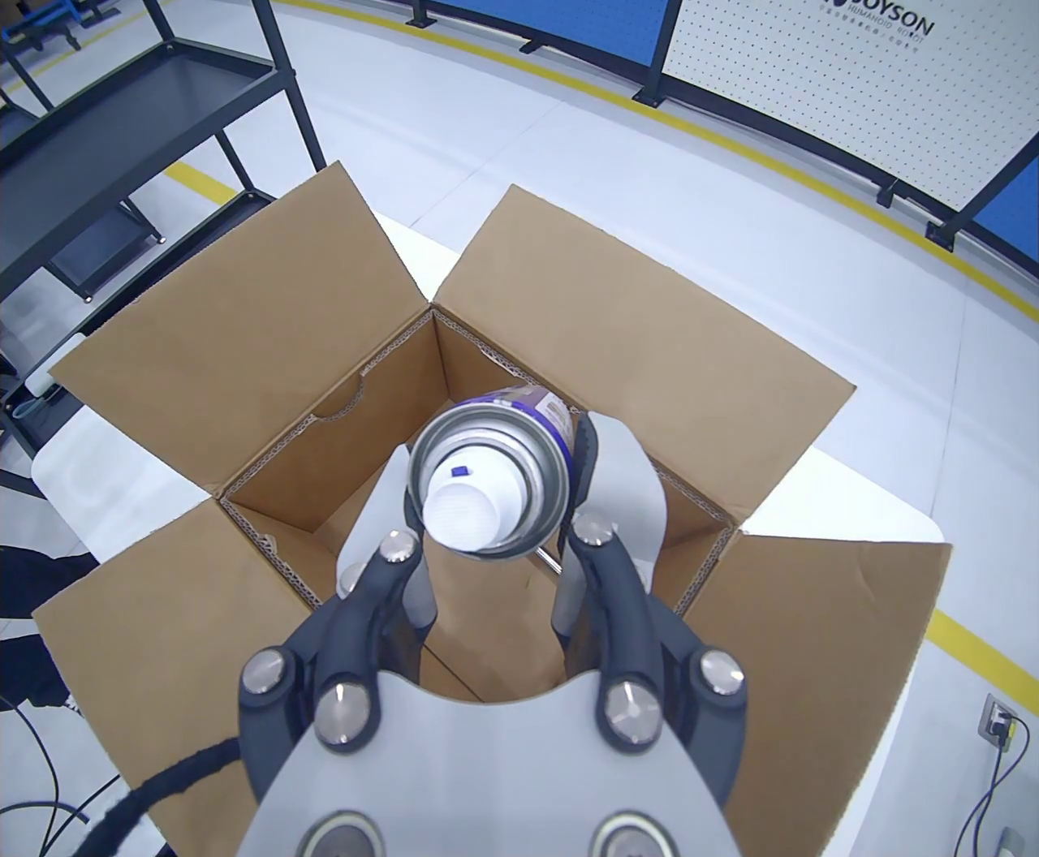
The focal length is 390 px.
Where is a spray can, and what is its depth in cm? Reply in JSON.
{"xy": [488, 455], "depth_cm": 9.3}
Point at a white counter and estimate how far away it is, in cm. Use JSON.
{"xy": [850, 503], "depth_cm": 44.0}
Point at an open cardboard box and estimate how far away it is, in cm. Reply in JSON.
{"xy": [650, 324], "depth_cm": 29.6}
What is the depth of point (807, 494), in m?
0.444
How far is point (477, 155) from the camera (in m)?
1.583
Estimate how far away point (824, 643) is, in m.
0.175
